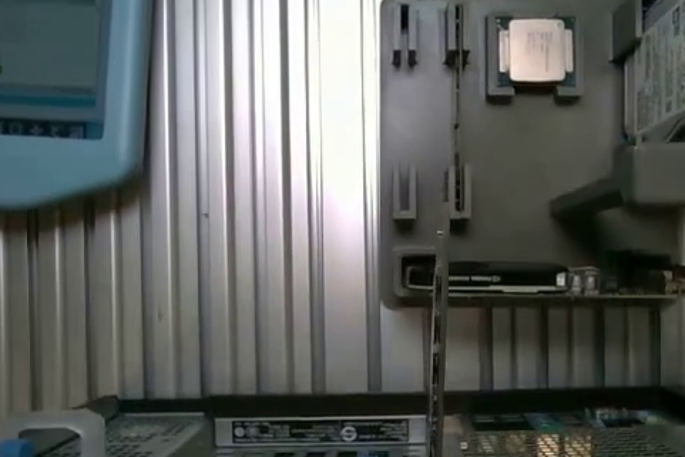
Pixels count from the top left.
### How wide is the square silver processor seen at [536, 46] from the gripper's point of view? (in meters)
0.049

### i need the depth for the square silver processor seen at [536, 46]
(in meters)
0.373

